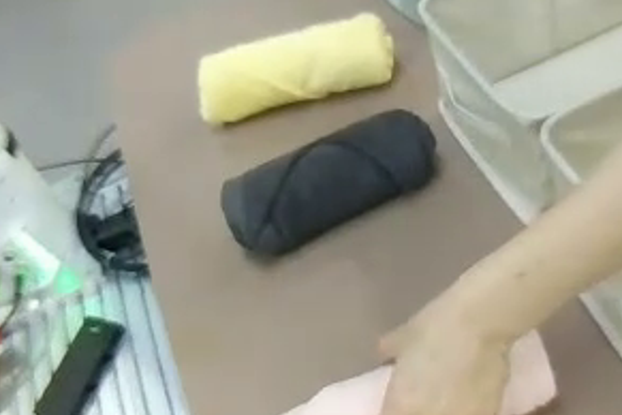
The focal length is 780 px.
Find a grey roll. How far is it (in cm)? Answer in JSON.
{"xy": [364, 165], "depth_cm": 71.5}
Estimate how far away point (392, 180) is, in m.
0.727
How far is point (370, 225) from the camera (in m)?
0.746
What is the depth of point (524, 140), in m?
0.610
